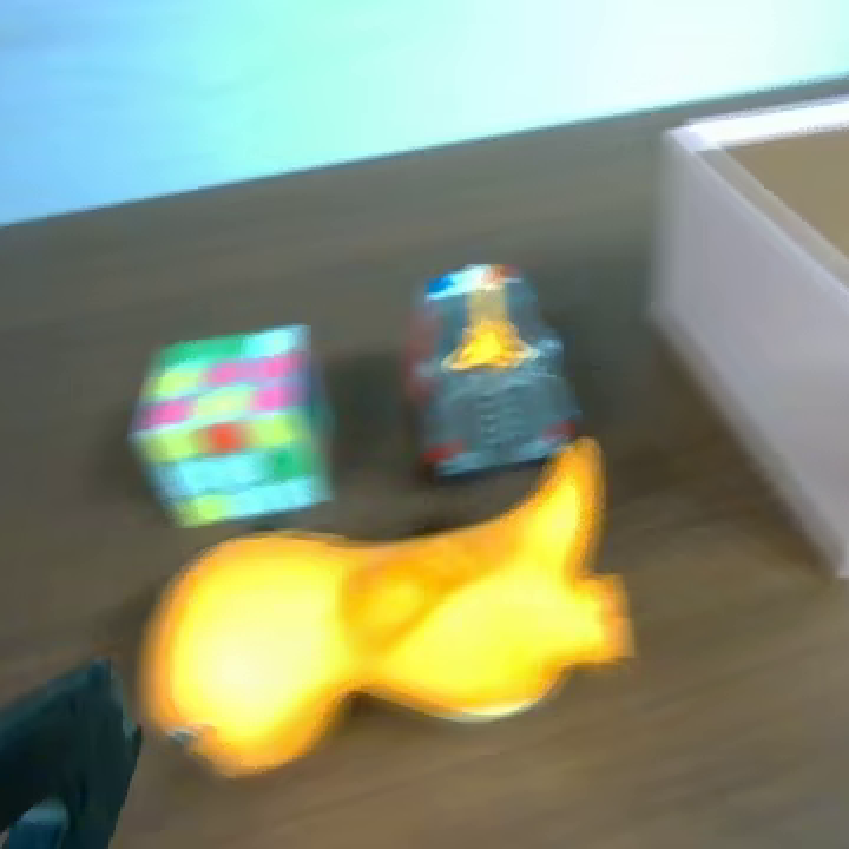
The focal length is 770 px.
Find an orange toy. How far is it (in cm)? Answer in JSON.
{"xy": [444, 623], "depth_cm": 21.5}
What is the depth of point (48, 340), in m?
0.433
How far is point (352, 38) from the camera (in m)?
0.538
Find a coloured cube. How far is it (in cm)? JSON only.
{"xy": [234, 423], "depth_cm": 29.0}
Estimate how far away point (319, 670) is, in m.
0.216
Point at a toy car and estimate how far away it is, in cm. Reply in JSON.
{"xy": [486, 387], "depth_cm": 27.8}
